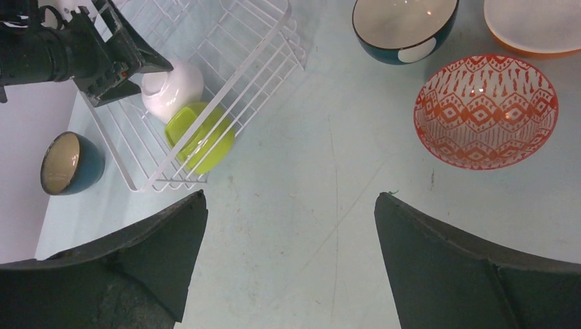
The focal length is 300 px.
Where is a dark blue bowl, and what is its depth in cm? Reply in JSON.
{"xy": [402, 27], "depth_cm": 37.6}
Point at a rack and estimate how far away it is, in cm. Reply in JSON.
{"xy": [233, 37], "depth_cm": 52.2}
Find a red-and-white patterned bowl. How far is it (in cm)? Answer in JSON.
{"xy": [487, 107], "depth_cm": 31.1}
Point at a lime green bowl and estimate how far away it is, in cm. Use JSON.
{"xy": [186, 116], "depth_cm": 42.3}
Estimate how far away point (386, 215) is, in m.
0.131
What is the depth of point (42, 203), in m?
0.712
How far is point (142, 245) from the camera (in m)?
0.085
